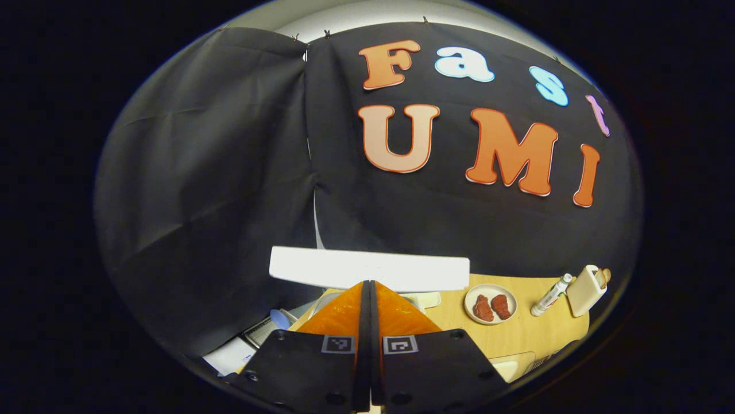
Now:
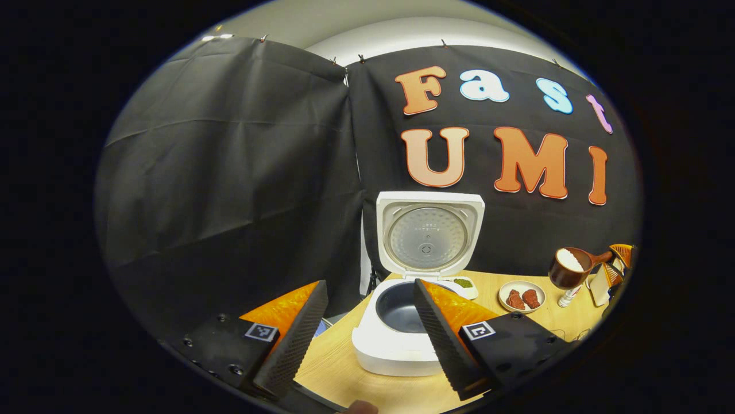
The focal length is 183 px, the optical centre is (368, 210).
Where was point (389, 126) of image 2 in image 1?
[346, 103]
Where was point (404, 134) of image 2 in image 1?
[362, 111]
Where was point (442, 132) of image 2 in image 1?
[407, 109]
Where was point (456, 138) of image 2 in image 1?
[424, 117]
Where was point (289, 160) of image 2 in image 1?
[223, 148]
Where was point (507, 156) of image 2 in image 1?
[484, 142]
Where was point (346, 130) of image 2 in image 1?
[296, 107]
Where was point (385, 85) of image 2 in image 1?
[347, 60]
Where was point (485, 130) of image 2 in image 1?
[460, 111]
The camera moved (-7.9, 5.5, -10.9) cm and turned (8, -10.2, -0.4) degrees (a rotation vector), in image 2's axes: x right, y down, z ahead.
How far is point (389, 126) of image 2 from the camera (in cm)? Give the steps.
In image 1: (346, 103)
Lens distortion: too large to triangulate
Estimated depth ≈ 85.4 cm
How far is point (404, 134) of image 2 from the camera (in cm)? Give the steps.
In image 1: (362, 111)
Lens distortion: too large to triangulate
Estimated depth ≈ 81.1 cm
